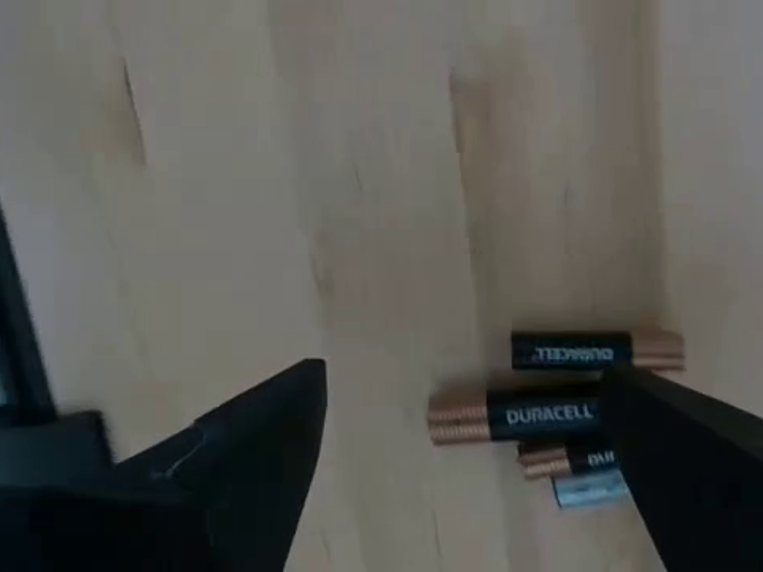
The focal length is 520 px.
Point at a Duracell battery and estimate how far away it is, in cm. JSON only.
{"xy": [649, 348], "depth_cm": 13.1}
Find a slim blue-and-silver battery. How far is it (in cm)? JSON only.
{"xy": [598, 486], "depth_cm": 14.1}
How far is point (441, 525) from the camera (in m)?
0.16
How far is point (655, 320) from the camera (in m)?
0.13
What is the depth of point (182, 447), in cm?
6.7
